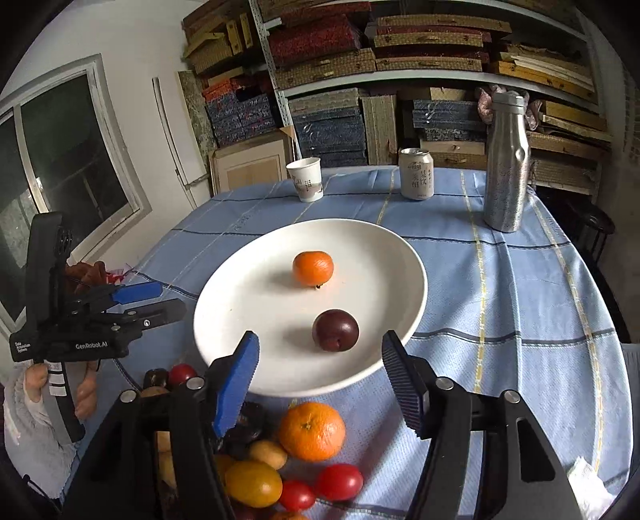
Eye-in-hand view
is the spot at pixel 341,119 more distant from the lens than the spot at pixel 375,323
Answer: yes
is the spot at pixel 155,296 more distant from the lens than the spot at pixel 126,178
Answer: no
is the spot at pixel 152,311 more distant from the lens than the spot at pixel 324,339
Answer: no
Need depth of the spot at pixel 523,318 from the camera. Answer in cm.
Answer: ~19.1 cm
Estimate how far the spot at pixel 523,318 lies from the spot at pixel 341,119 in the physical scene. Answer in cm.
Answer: ~128.5 cm
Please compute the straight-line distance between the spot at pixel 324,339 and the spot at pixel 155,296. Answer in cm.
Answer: ~19.2 cm
